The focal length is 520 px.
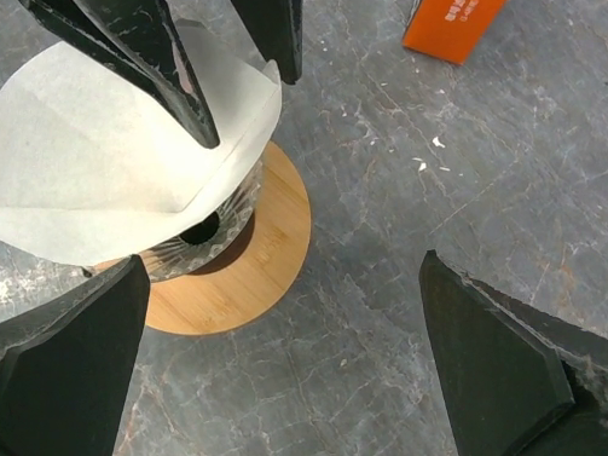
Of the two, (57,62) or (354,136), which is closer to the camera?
(57,62)

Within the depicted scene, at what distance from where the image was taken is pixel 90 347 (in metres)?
0.105

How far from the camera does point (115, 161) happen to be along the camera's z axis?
192 mm

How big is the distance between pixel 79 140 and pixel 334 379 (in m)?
0.233

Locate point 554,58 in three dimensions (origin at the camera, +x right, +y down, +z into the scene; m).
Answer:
(0.213, -0.144, 0.444)

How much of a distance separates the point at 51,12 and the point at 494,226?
0.332 m

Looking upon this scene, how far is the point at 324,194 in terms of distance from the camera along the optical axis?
0.388 m

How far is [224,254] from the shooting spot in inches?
10.38

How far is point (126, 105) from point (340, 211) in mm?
213

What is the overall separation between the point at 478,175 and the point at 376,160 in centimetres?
8.0

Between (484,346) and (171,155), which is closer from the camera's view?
(484,346)

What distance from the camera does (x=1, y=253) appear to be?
35.1cm

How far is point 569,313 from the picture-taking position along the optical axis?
0.382 m

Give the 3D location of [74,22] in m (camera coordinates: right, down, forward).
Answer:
(-0.072, -0.065, 0.160)

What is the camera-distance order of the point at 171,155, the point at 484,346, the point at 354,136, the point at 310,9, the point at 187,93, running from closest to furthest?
the point at 484,346, the point at 187,93, the point at 171,155, the point at 354,136, the point at 310,9

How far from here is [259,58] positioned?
0.413 m

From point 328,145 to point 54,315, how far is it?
12.49 inches

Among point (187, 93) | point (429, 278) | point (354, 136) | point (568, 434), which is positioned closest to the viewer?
point (568, 434)

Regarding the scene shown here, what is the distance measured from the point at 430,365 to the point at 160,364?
0.182 metres

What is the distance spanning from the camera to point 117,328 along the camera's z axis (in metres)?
0.122

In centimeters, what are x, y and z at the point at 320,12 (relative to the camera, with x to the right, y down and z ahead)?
(1.4, -18.1, 43.2)

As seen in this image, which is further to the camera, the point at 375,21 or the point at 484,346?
the point at 375,21

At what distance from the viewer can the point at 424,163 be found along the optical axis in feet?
1.324
